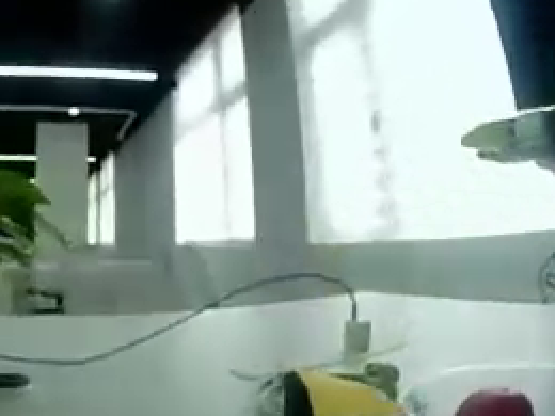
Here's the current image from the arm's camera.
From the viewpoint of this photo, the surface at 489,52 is 1.51 m away.
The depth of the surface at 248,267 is 3.10 m.
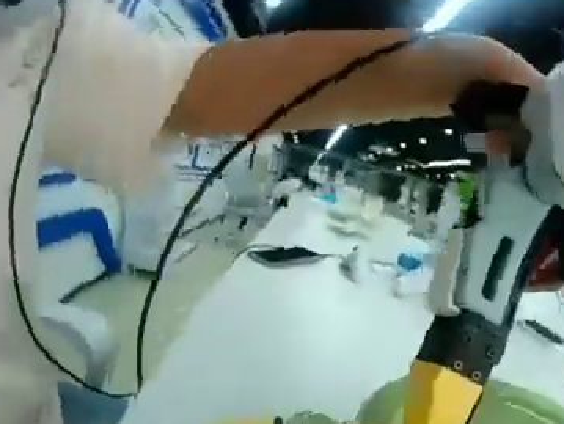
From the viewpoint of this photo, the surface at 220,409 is 0.21 m away.
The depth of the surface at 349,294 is 0.54 m.
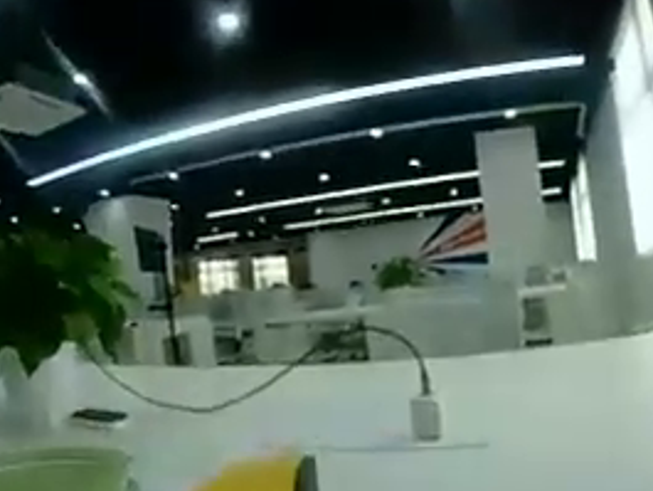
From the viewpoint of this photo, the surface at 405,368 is 1.06 m away.
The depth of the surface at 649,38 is 2.61 m.
